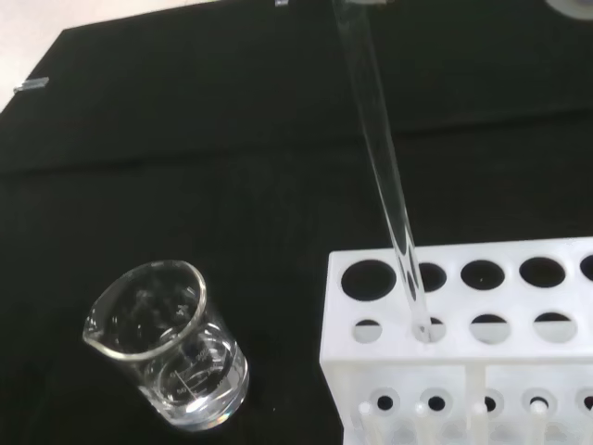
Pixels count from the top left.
Q: What's the distance from my viewpoint to pixel 175,407? Answer in a sentence.
A: I'd estimate 34.1 cm.
Q: Which of pixel 113,421 or pixel 516,103 is the shorter distance from the camera? Answer in a sentence.
A: Pixel 113,421 is closest.
Q: farther from camera: pixel 63,360 or pixel 45,113? Answer in a sentence.
A: Pixel 45,113 is deeper.
Q: How far is pixel 537,82 to pixel 63,360? Tell me briefly.
A: Around 47.2 cm, point to point.
